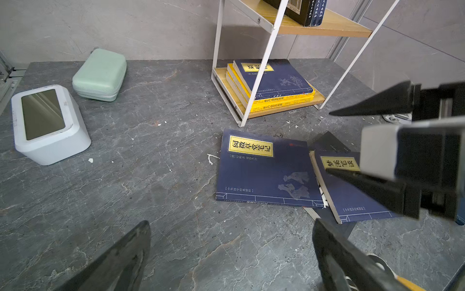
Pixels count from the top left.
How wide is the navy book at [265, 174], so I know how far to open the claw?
roughly 0.185 m
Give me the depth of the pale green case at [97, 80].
roughly 0.343 m
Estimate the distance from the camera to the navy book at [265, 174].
roughly 0.313 m
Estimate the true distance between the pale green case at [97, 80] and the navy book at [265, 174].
roughly 0.392 m
